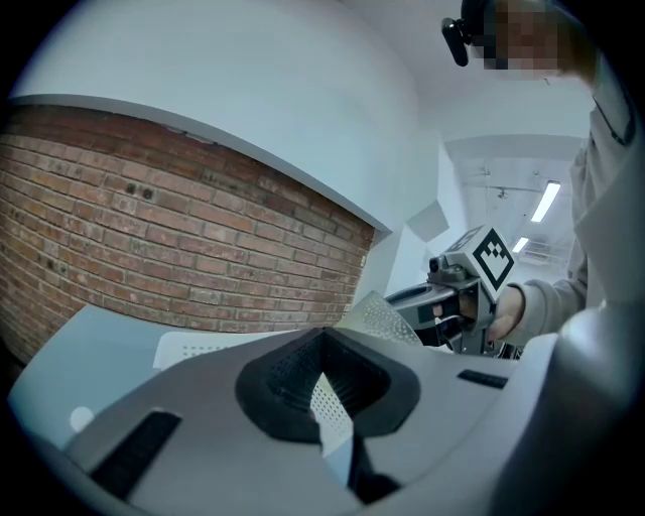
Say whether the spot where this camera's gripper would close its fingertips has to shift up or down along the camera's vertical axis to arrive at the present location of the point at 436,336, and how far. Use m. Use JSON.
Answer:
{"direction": "down", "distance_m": 0.043}

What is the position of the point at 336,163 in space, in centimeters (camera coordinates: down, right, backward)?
(-35.2, 5.3, -53.1)

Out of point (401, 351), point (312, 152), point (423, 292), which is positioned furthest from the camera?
point (312, 152)

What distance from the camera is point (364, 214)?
70.1cm

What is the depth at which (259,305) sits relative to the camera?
0.601 m

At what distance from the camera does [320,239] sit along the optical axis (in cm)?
72.2

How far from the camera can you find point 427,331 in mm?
142

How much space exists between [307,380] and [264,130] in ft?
1.842

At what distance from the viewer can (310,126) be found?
44.1cm

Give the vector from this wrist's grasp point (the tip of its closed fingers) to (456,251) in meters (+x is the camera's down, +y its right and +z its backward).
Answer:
(-0.058, 0.153, -0.039)

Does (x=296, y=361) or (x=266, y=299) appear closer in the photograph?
(x=296, y=361)

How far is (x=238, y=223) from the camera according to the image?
0.504 m

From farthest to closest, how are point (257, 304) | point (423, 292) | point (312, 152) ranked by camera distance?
point (257, 304), point (312, 152), point (423, 292)

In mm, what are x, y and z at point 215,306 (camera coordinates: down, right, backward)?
(198, -410, -497)

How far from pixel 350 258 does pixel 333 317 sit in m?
0.369

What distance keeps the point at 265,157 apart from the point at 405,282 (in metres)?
0.985

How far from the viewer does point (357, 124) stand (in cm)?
55.2

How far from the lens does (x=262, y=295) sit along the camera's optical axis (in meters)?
0.603

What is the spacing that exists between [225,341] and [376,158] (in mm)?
891

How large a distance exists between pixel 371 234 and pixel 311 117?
704mm

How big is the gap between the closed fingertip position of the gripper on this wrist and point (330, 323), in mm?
829

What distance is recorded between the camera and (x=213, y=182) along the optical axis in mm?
427

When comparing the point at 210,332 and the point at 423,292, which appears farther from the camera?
the point at 210,332

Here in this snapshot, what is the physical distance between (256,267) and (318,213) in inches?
14.33

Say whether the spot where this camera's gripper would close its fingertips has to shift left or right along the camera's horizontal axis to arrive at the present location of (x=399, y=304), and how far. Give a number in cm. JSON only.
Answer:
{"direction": "right", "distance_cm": 7.9}

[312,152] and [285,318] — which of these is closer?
[312,152]

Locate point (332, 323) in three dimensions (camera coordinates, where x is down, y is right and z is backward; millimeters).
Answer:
(408, 59, -869)
